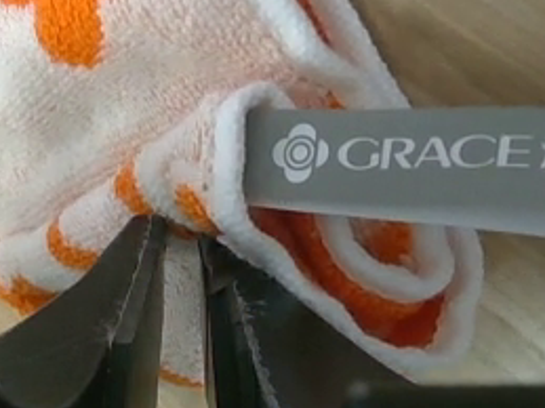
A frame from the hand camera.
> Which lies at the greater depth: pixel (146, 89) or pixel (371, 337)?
pixel (146, 89)
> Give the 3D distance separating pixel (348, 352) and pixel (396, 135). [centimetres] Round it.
3 centimetres
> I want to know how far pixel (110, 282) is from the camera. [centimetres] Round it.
11 centimetres
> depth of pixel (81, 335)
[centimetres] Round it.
9 centimetres
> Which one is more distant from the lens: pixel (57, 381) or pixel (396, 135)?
pixel (396, 135)
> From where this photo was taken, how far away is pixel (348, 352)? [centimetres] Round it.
9 centimetres
